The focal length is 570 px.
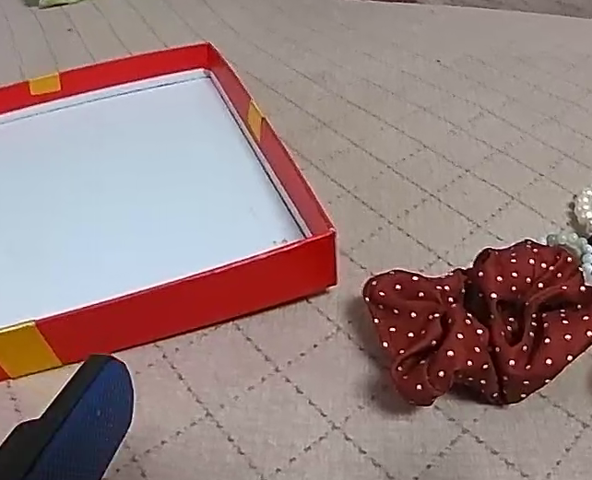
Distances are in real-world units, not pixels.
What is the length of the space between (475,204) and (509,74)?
0.191m

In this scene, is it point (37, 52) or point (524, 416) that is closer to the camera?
point (524, 416)

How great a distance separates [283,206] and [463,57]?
265 millimetres

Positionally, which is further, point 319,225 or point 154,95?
point 154,95

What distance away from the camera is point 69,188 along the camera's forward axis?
1.038 ft

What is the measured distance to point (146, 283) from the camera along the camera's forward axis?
10.13 inches

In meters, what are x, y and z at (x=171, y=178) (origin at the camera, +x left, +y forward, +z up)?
(0.071, 0.319, 0.034)

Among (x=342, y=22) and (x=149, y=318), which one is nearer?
(x=149, y=318)

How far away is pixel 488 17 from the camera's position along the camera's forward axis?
550 mm

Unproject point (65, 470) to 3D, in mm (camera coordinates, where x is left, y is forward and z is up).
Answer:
(39, 84, -39)

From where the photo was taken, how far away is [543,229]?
0.283m

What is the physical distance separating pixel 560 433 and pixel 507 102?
10.93 inches

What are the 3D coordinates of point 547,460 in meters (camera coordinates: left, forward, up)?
(-0.087, 0.178, -0.081)

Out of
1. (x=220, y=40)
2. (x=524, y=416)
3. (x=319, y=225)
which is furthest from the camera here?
(x=220, y=40)

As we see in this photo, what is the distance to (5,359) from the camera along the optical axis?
0.209 metres

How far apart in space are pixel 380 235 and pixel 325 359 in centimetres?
8.6

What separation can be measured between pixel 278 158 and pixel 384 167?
0.240 ft

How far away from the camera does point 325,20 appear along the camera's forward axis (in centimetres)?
55.2

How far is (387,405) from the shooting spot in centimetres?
20.6

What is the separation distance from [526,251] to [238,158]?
178 millimetres

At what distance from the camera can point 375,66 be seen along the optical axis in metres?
0.451

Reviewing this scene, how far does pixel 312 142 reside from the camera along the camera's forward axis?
1.189ft

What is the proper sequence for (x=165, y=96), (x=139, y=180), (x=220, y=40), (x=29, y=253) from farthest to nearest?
(x=220, y=40) > (x=165, y=96) > (x=139, y=180) > (x=29, y=253)
